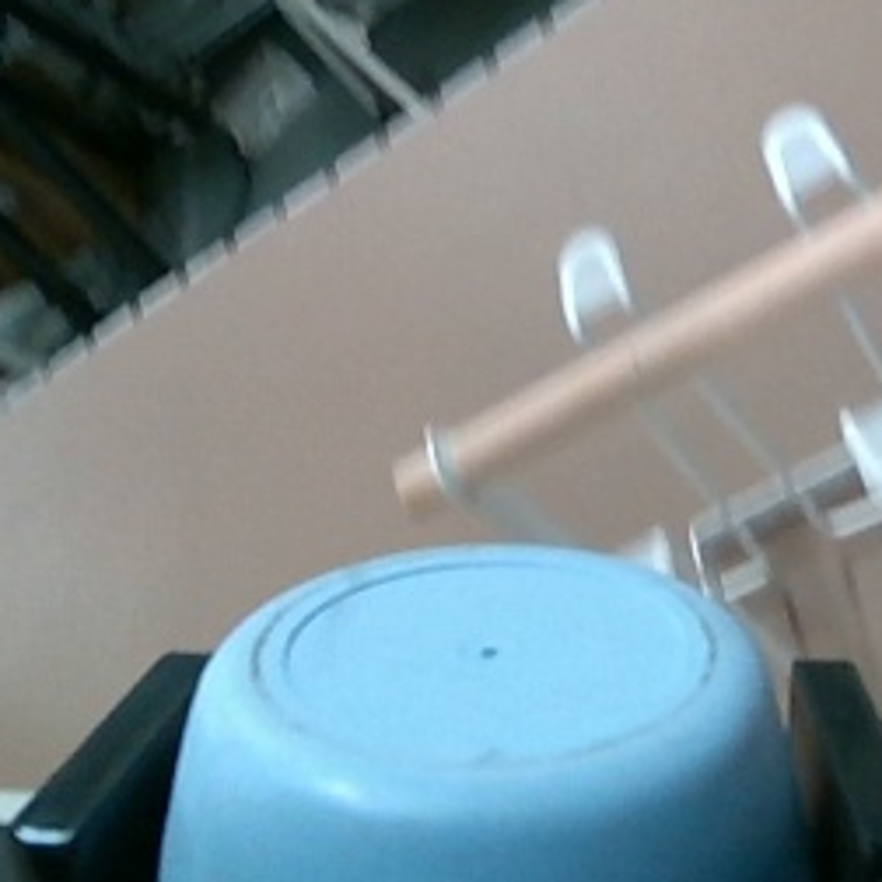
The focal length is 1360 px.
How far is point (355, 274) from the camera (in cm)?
72.5
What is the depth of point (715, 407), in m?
0.529
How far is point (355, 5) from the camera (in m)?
1.781
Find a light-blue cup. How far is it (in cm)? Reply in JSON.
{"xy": [484, 838], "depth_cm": 10.4}
